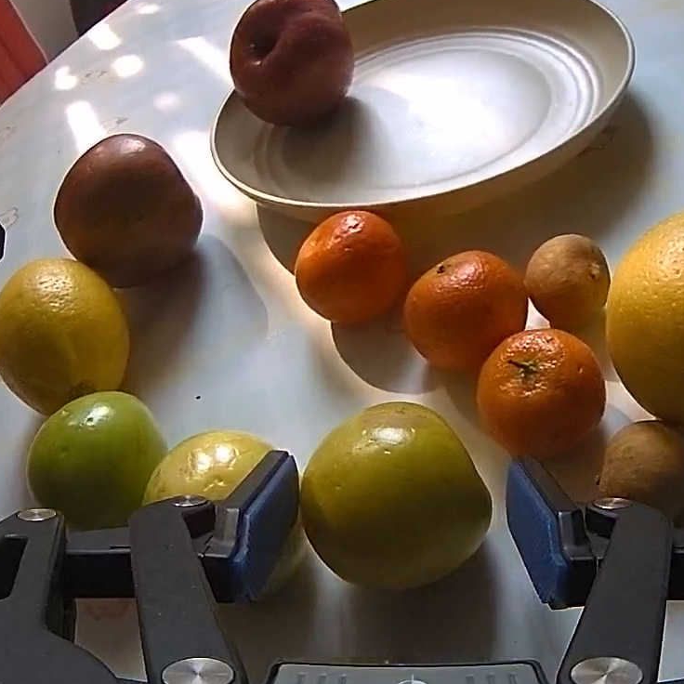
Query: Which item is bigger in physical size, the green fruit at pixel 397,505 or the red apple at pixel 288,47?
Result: the red apple
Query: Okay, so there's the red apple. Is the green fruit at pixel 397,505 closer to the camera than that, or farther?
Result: closer
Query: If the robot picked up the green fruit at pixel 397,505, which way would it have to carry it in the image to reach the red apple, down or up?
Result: up
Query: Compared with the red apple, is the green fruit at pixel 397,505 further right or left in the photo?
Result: right
